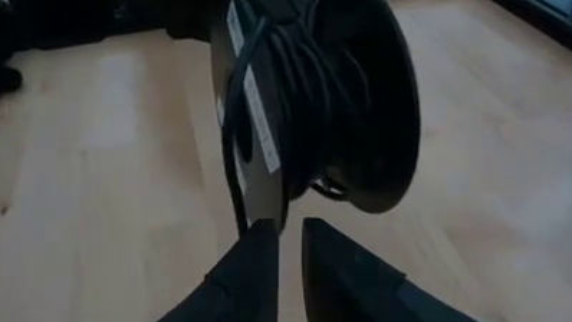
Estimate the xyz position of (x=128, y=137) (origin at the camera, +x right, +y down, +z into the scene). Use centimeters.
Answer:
(-12.1, -1.8, 35.0)

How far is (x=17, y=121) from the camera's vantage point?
14.48 inches

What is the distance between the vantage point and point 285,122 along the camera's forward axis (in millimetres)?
125

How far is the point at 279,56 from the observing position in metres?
0.130

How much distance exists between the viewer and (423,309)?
6.7 centimetres

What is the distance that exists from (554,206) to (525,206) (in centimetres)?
1.7

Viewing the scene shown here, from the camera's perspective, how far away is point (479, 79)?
1.320 feet

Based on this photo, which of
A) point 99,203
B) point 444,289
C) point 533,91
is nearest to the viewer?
point 444,289

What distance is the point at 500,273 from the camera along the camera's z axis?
0.848ft

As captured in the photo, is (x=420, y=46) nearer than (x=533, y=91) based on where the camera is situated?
No

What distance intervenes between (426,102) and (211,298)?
0.340 meters

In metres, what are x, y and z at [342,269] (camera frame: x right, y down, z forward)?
(0.009, 0.018, 0.079)

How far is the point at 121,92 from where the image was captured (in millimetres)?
397

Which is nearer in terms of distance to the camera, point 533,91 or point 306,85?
point 306,85

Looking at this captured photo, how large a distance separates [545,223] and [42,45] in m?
0.283

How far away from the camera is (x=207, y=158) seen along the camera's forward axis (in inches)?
12.98

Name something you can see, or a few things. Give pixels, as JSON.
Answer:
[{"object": "thin black cord", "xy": [319, 85]}]

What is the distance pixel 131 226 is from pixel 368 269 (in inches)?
9.15
